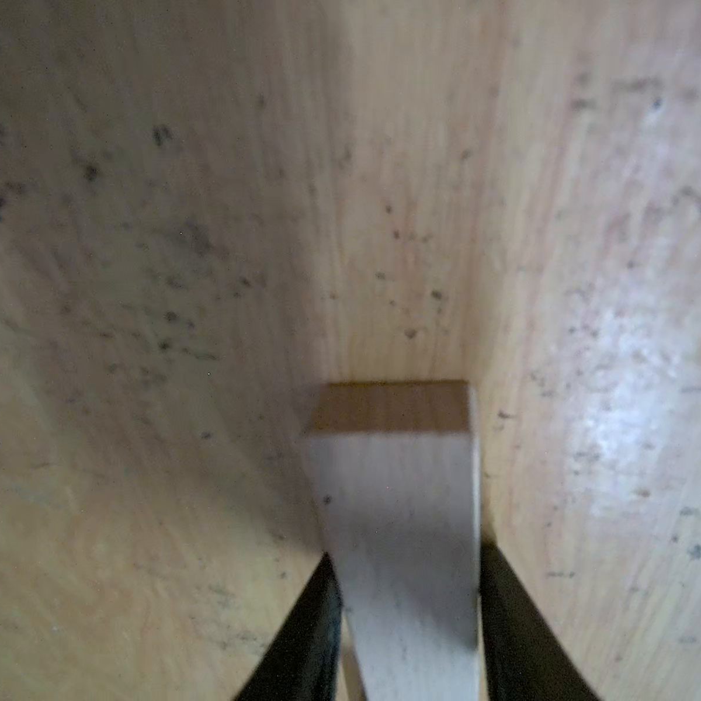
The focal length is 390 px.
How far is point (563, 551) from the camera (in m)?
0.087
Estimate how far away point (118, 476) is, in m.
0.091
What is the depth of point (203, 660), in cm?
12.8
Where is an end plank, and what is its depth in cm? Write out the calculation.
Position in the image: (399, 515)
Edge pixels: (326, 544), (479, 540)
Span in pixels = √((479 - 326)² + (544 - 540)²) = 153 px
Physical span ≈ 2.9 cm
Distance = focal length · physical span / span in pixels = 390 · 2.9 / 153 = 7.4 cm
